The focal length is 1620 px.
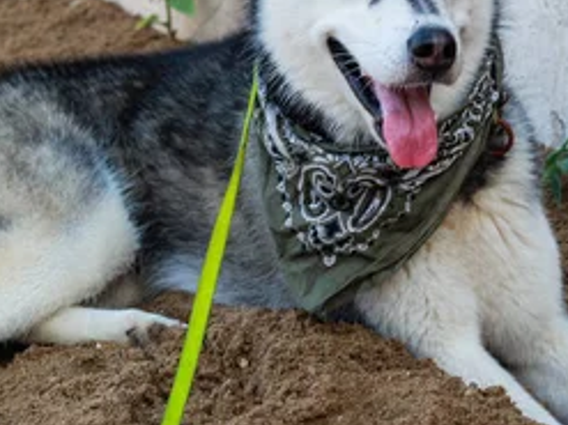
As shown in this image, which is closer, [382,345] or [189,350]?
[189,350]

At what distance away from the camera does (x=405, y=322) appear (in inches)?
153

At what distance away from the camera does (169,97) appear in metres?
4.48

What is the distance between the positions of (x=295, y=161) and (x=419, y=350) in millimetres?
554

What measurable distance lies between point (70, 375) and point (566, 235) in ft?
4.98

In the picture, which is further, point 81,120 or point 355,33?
point 81,120

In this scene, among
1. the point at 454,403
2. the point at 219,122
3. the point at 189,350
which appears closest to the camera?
the point at 189,350

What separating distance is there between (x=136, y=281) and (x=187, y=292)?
0.51ft

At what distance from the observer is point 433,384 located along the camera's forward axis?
11.9ft

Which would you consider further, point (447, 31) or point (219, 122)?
point (219, 122)

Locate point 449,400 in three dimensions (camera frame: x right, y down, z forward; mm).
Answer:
(356, 406, 3515)

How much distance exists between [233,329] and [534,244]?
761mm

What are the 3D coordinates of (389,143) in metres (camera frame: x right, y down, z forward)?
(0.24, -0.16, 3.72)

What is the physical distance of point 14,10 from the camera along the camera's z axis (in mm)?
6637

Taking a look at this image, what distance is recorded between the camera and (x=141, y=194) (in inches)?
175

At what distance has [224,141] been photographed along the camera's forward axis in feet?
14.1

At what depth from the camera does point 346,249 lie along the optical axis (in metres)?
3.89

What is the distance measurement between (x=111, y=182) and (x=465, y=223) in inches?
40.9

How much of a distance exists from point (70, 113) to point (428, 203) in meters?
1.18

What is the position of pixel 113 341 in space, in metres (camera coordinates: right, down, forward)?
(-0.44, 0.33, 4.18)

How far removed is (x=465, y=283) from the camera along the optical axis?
3.92m

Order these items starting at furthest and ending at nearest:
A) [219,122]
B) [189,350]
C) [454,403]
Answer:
1. [219,122]
2. [454,403]
3. [189,350]

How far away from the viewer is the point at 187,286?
4.45 metres
